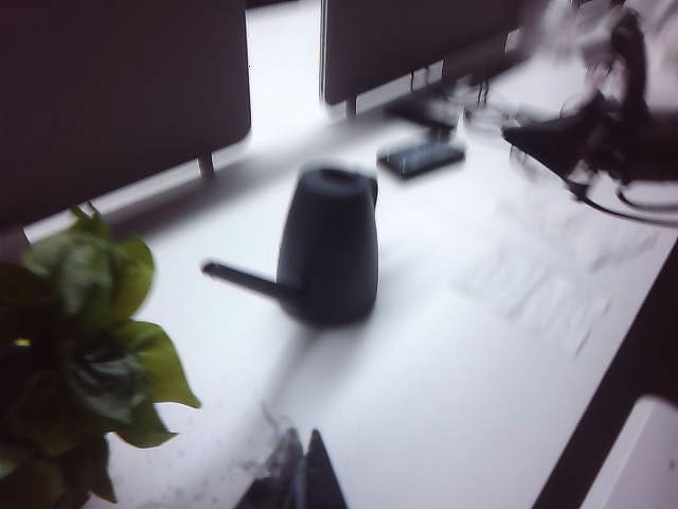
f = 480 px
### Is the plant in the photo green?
Yes, it is green.

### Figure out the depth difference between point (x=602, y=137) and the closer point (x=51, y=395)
5.9 in

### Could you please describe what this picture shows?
The picture shows a dark watering can with a long spout standing on a white table, with a green leafy plant on the left, dark panels behind and cables and other dark items in the blurred background.

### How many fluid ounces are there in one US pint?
16 fluid ounces

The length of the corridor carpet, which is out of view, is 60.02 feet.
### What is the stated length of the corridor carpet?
60.02 feet

